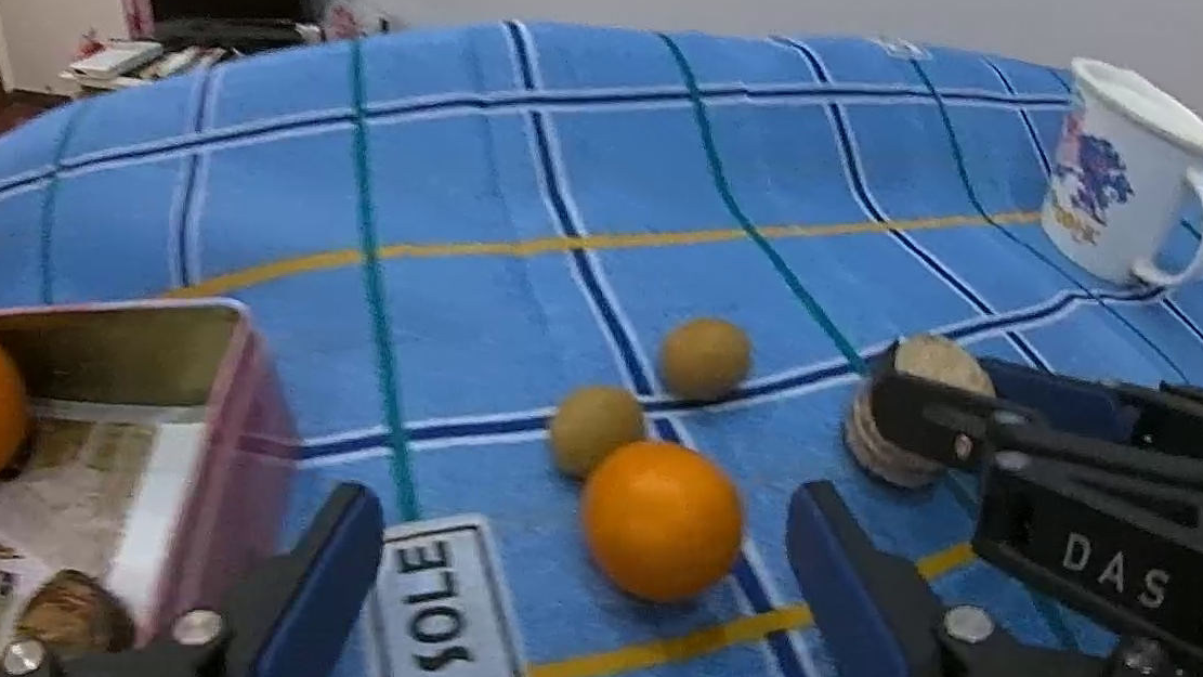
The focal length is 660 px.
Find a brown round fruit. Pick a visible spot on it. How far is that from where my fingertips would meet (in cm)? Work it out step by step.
Where the fingertips would meet: at (583, 492), depth: about 13.1 cm
Brown round fruit: at (707, 353), depth: about 19.9 cm
Forward = object depth - fingertip depth = 19.9 - 13.1 = 6.8 cm
Right of the fingertips: about 3.8 cm
Down from the fingertips: about -2.4 cm
Total distance = sqrt(forward^2 + right^2 + down^2) = sqrt(6.8^2 + 3.8^2 + (-2.4)^2) = 8.2 cm
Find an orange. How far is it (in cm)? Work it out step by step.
Location: (658, 509)
Opposite edges: (583, 521), (742, 521)
Apparent size = 742 - 583 = 159 px
True size: about 3.6 cm
Depth = focal length * true size / apparent size = 660 * 3.6 / 159 = 14.9 cm
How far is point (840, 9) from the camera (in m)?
1.081
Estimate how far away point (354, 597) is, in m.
0.097
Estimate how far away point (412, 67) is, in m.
0.285
